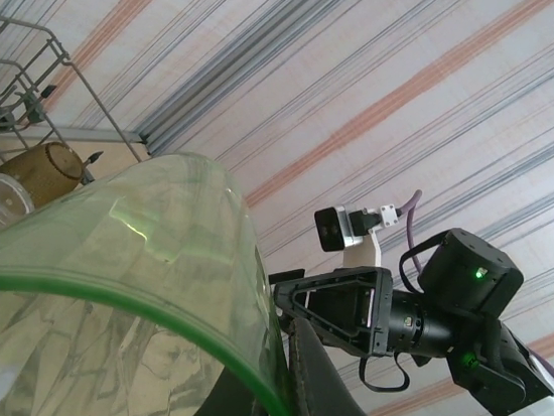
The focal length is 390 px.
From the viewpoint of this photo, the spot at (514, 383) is thirty-four centimetres away.
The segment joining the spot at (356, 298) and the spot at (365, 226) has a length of eight centimetres.
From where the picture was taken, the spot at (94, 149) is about seventy centimetres away.
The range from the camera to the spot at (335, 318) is thirty centimetres.
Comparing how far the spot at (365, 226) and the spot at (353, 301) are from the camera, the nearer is the spot at (353, 301).
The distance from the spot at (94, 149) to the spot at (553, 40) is eighty-one centimetres.
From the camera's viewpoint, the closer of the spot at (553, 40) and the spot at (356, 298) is the spot at (356, 298).
